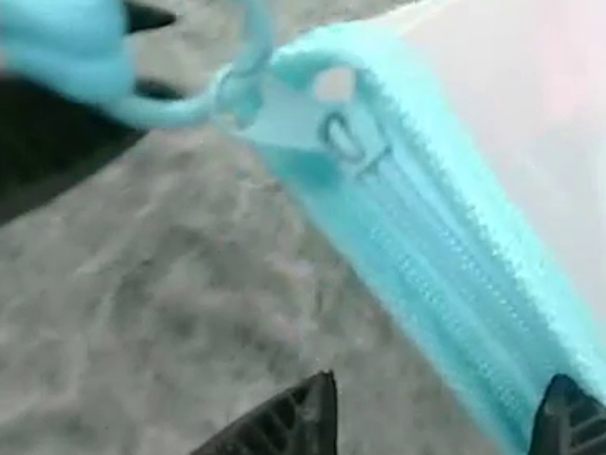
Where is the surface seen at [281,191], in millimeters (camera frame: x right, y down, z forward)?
(-6, -10, 218)

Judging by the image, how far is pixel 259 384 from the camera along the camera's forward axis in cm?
20.0

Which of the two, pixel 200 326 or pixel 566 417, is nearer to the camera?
pixel 566 417

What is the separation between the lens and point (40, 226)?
0.20 meters

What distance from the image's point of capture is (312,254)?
215 millimetres

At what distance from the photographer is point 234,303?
205 mm

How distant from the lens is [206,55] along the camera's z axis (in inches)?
9.19

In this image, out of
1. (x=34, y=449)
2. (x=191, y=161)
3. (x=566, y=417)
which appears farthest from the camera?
(x=191, y=161)

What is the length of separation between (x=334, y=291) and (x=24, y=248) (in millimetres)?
80

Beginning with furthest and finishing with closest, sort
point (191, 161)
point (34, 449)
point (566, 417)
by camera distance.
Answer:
1. point (191, 161)
2. point (34, 449)
3. point (566, 417)

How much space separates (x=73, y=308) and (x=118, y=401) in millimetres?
26

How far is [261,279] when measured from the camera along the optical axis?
209 millimetres

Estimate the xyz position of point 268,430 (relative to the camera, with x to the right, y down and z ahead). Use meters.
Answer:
(-0.005, 0.032, 0.117)

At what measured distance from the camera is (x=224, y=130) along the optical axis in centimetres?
21.9

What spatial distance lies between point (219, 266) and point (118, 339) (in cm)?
3.2

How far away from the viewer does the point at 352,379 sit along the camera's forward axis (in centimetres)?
20.7

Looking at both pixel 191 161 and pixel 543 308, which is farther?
pixel 191 161

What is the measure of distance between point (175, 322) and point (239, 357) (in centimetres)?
1.9

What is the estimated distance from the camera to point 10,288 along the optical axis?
19.0 centimetres

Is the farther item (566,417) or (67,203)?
(67,203)

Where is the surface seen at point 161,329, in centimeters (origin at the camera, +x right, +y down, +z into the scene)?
(-3.6, 2.6, 19.7)

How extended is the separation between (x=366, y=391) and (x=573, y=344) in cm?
8.8
